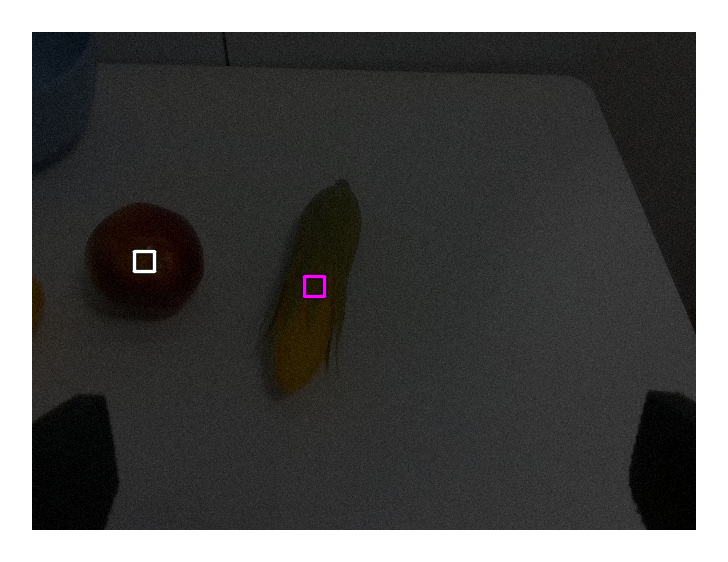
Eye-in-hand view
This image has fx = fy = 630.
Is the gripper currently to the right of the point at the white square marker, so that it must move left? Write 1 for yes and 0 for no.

1

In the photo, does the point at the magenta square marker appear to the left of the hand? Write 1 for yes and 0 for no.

1

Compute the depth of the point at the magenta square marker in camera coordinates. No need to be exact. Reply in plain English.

Maybe 17 inches.

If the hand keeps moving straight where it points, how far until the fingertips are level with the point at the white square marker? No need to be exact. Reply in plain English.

Roughly 12 inches ahead of the tips.

